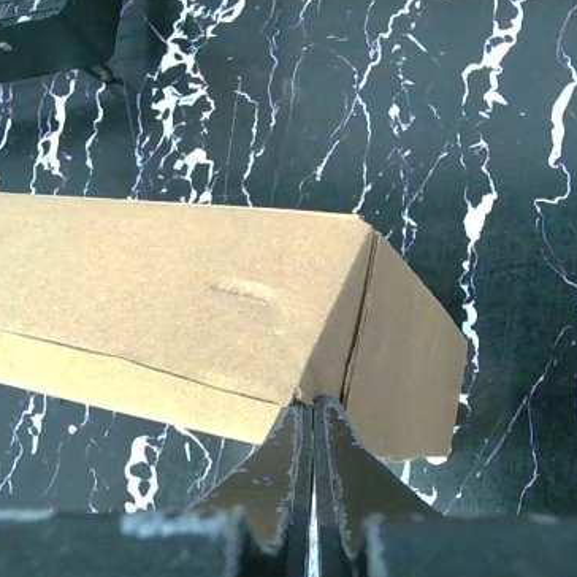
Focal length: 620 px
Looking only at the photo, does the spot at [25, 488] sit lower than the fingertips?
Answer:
Yes
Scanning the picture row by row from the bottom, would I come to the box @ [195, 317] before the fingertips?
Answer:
No
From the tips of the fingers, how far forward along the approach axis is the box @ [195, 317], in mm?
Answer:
Approx. 15 millimetres
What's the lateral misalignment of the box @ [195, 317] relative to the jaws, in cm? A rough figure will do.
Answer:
Left: 3 centimetres
